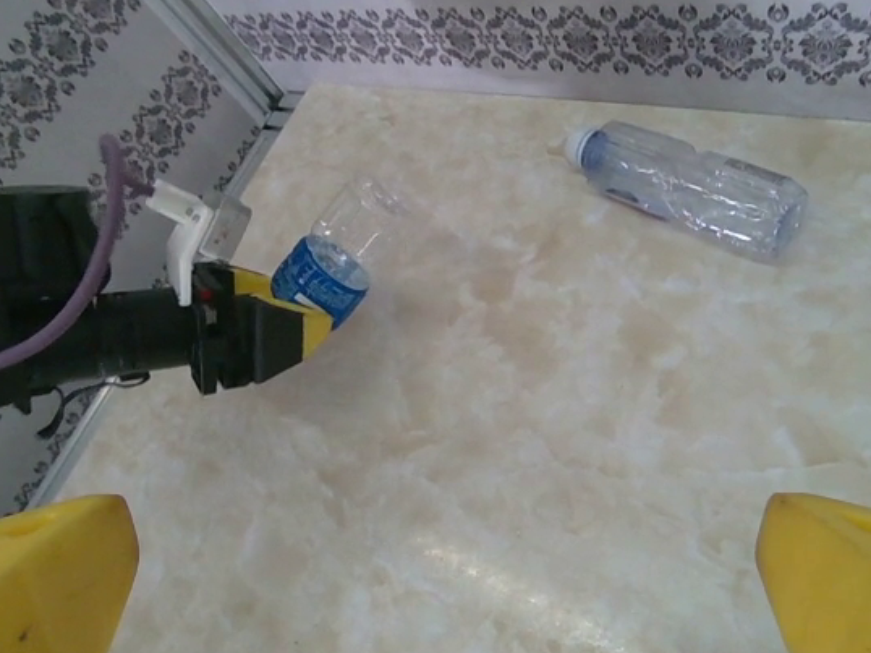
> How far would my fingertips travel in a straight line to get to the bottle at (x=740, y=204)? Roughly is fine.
approximately 40cm
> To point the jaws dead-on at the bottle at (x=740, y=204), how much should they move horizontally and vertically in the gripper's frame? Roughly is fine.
right: 20cm, down: 7cm
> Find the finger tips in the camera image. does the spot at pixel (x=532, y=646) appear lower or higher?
lower
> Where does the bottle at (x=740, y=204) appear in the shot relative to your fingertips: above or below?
above
